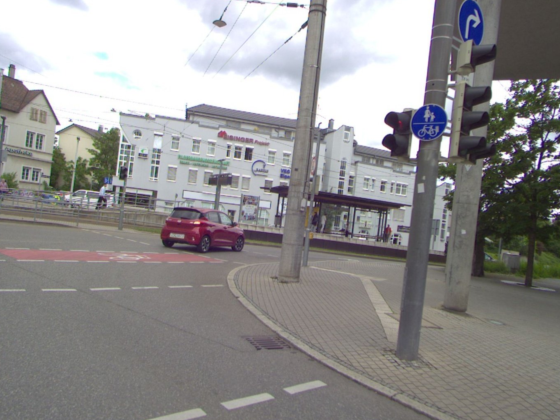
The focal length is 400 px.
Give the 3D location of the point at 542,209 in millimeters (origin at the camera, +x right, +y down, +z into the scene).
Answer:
(10374, -9, 16415)

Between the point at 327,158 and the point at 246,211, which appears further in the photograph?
the point at 327,158

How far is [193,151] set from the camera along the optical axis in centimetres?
4466

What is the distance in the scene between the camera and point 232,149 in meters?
45.4

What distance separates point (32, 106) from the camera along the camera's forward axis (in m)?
45.5

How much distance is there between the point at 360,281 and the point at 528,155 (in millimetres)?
11126

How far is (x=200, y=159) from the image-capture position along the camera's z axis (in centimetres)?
4449

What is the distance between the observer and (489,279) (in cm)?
1814

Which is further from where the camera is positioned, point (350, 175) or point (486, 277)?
point (350, 175)

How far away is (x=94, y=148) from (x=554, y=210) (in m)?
55.7

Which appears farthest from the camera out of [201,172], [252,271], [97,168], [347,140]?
[97,168]

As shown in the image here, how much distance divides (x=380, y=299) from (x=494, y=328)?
207 centimetres

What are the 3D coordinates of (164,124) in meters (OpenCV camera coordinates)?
(-12.56, -8.92, 43.65)

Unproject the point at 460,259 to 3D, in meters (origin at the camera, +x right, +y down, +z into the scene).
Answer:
(3.26, 0.85, 7.43)

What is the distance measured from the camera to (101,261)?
914 cm

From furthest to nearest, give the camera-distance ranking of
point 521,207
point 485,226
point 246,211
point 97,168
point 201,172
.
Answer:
1. point 97,168
2. point 201,172
3. point 246,211
4. point 485,226
5. point 521,207

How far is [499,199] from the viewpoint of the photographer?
17.5 m

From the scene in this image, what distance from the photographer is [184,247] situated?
14936mm

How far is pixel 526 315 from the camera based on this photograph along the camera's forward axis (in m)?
8.98

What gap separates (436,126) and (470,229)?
3.35 m

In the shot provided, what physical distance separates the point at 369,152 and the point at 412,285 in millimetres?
45288

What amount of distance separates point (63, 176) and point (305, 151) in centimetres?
5555

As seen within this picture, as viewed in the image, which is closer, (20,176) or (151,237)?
(151,237)
